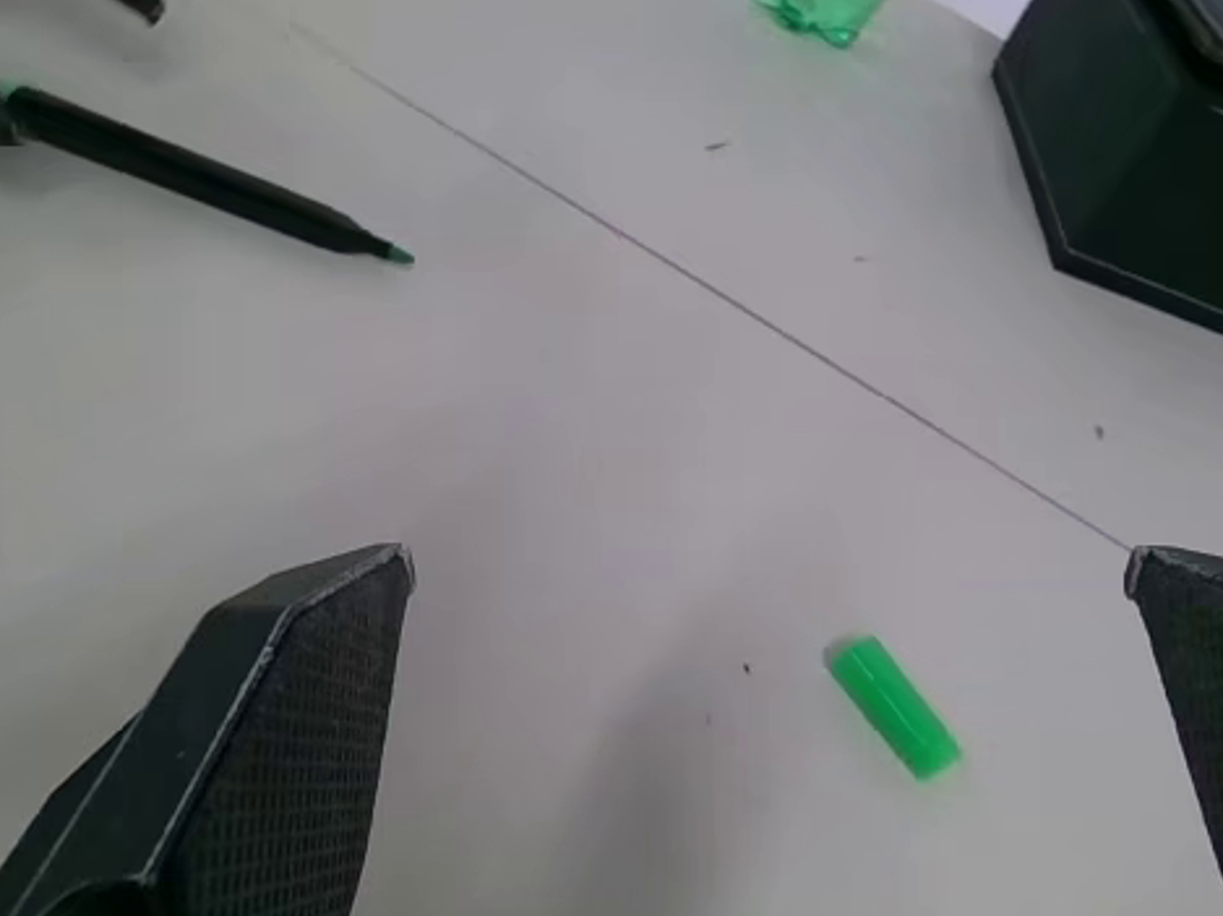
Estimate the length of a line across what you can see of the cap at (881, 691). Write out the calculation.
True size ≈ 3.4 cm
Edge pixels: (842, 640), (944, 771)
Size in the image = √((944 - 842)² + (771 - 640)²) = 166 px
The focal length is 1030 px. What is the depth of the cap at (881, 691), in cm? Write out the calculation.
Depth = focal length × true size / size in the image = 1030 × 3.4 / 166 = 21.1 cm
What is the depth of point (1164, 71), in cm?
38.3
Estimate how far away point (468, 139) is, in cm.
33.1
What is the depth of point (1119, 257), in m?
0.421
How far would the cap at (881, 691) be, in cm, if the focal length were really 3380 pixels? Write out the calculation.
Depth = focal length × true size / size in the image = 3380 × 3.4 / 166 = 69.2 cm
